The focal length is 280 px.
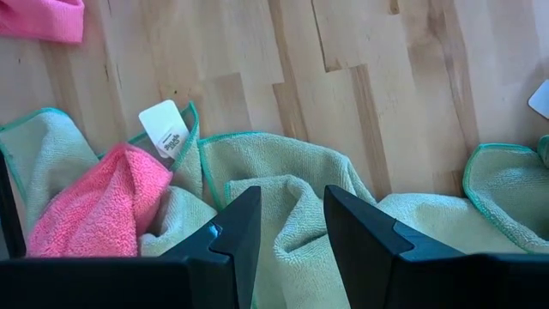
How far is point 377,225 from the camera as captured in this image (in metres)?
0.073

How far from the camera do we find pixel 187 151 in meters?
0.282

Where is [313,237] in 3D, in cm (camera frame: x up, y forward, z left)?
(-7.2, 24.1, -3.5)

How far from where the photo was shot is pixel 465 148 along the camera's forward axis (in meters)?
0.293

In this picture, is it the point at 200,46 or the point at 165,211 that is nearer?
the point at 165,211

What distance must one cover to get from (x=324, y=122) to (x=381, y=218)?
22.6 cm

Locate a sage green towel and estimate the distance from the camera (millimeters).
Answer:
[292, 184], 270 millimeters

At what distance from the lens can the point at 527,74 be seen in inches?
11.30

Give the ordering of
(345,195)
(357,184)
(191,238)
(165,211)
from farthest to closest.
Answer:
(357,184) → (165,211) → (345,195) → (191,238)

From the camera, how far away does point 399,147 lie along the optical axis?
295 mm

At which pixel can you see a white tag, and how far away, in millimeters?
(165, 127), 273 millimeters

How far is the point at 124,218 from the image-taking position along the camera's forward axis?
0.242 m

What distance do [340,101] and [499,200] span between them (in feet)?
0.609

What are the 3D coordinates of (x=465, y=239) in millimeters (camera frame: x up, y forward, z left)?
(-87, 281, -195)

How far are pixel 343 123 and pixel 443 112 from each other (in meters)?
0.105

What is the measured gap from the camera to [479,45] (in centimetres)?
28.8

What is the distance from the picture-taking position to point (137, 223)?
252mm

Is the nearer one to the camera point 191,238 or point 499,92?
point 191,238

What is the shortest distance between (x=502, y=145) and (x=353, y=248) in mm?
293
